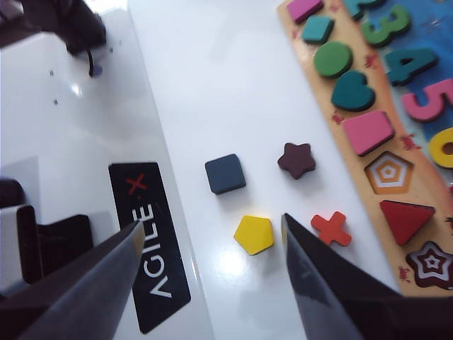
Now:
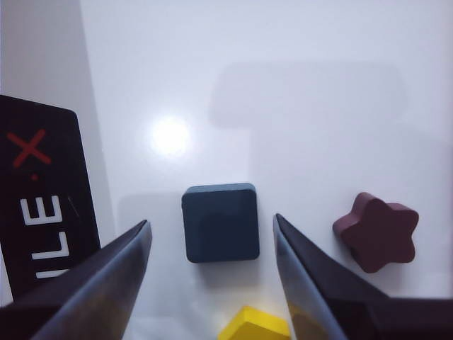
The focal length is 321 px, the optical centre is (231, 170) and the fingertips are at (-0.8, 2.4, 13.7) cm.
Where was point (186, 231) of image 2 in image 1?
[209, 178]
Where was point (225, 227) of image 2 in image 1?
[225, 171]
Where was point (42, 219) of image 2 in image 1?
[143, 218]
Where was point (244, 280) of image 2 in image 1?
[242, 203]
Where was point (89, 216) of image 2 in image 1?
[166, 211]
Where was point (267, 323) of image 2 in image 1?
[256, 217]
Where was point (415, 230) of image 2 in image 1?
[311, 152]
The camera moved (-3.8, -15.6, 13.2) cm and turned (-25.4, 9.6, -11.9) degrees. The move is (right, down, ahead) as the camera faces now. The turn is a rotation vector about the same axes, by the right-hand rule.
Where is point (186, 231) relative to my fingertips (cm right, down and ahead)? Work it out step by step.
In image 1: (209, 178)
Lens distortion: small
Corrected for the turn = (209, 178) rotated by (25.4, -9.6, 11.9) degrees = (163, 14)
Disparity in y = 14 − 231 = -217 px
Pixels from centre = 14 − 170 = -156 px
Depth = (focal length × move down − pixels from centre × move ahead) / disparity = (321 × (-15.6) − (-156) × 13.2) / (-217) = (-5007.6 − (-2059.2)) / (-217) = -2948.4 / (-217) = 13.6 cm
Right of the camera = (x − centre x) × depth / focal length = (186 − 231) × 13.6 / 321 = -1.9 cm
Down from the camera = (y − centre y) × depth / focal length = (231 − 170) × 13.6 / 321 = 2.6 cm
Offset = (right, down, depth) − fingertips = (-1.9, 2.6, 13.6) − (-0.8, 2.4, 13.7) = (-1.1, 0.2, -0.1) cm
Between the fingers? yes
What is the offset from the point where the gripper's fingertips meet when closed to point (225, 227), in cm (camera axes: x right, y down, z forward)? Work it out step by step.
In image 1: (225, 171)
Lens distortion: small
Corrected for the turn = (225, 171) rotated by (25.4, -9.6, 11.9) degrees = (183, 10)
Disparity in y = 10 − 227 = -217 px
Pixels from centre = 10 − 170 = -160 px
Depth = (focal length × move down − pixels from centre × move ahead) / disparity = (321 × (-15.6) − (-160) × 13.2) / (-217) = (-5007.6 − (-2112)) / (-217) = -2895.6 / (-217) = 13.3 cm
Right of the camera = (x − centre x) × depth / focal length = (225 − 231) × 13.3 / 321 = -0.2 cm
Down from the camera = (y − centre y) × depth / focal length = (227 − 170) × 13.3 / 321 = 2.4 cm
Offset = (right, down, depth) − fingertips = (-0.2, 2.4, 13.3) − (-0.8, 2.4, 13.7) = (0.6, 0.0, -0.4) cm
Between the fingers? yes
